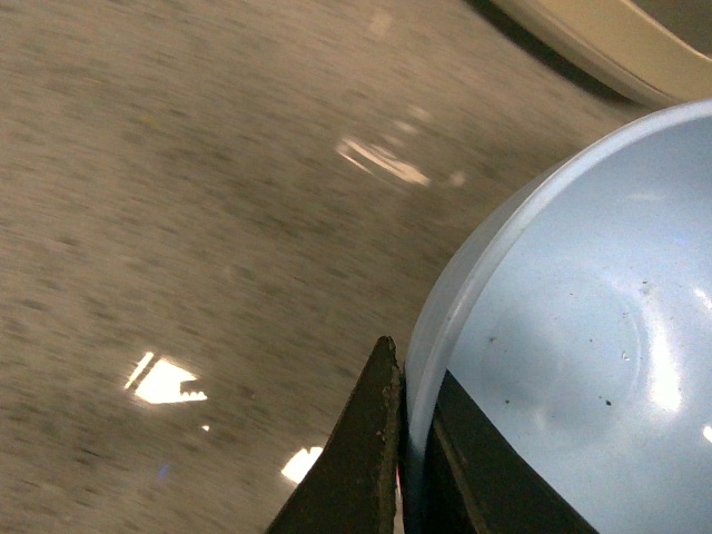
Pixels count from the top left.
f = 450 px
For the spot at pixel 475,411 and the spot at pixel 63,346, whose distance to the camera is larger?
the spot at pixel 63,346

For the spot at pixel 240,57 and the spot at pixel 43,483, whose distance to the camera is larger?
the spot at pixel 240,57

How far off is the spot at pixel 690,338 from whoever took this picture?
0.134 m

